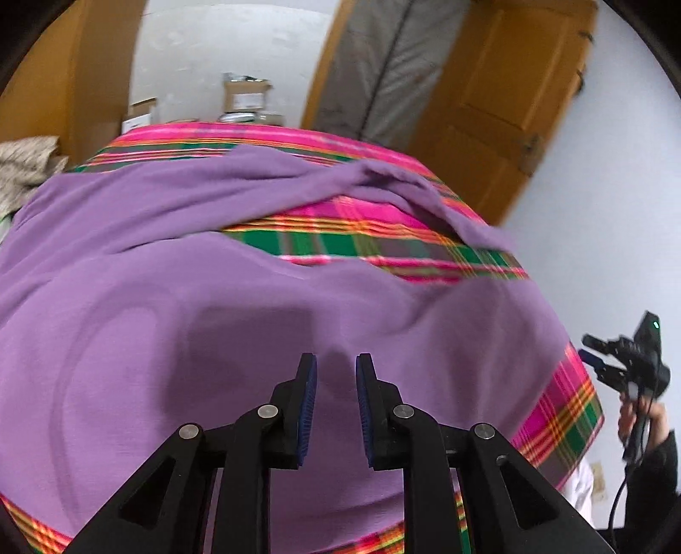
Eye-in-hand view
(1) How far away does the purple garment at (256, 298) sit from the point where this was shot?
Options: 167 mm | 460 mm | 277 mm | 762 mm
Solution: 167 mm
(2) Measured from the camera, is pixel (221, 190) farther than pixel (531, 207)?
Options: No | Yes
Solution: No
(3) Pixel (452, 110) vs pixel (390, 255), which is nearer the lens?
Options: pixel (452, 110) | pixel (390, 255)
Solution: pixel (390, 255)
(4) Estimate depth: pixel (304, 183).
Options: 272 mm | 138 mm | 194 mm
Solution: 272 mm
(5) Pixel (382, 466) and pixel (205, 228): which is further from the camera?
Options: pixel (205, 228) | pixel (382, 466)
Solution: pixel (205, 228)
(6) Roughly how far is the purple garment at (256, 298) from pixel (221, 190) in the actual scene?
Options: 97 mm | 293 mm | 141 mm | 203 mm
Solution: 141 mm
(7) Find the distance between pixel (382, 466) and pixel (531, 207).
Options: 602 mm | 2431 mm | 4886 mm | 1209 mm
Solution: 1209 mm
